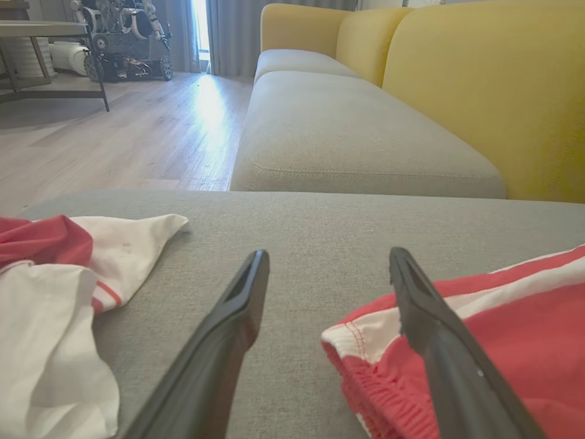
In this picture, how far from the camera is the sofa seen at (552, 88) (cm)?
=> 53.2 centimetres
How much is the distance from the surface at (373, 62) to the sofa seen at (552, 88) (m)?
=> 1.189 metres
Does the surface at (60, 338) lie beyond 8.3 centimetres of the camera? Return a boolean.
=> true
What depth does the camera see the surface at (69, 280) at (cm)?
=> 17.9 centimetres
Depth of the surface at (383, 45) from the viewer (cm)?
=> 147.3 centimetres
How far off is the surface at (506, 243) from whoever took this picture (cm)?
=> 28.9 centimetres
